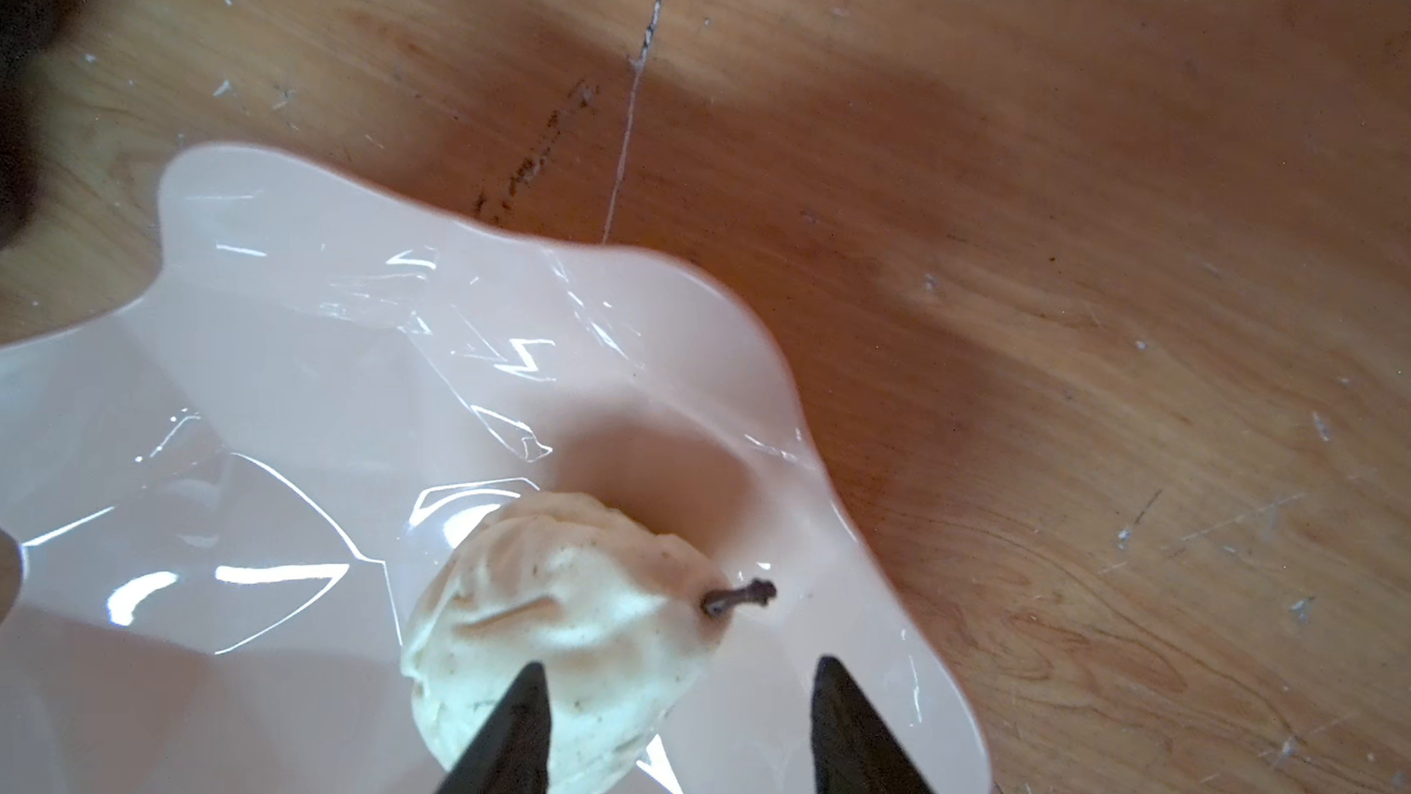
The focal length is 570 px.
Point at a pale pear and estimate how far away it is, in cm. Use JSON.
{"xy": [557, 621], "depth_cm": 11.9}
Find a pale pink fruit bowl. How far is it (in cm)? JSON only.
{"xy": [62, 399], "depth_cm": 13.6}
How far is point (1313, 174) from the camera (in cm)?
14.2
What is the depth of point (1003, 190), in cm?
15.2
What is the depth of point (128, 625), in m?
0.17
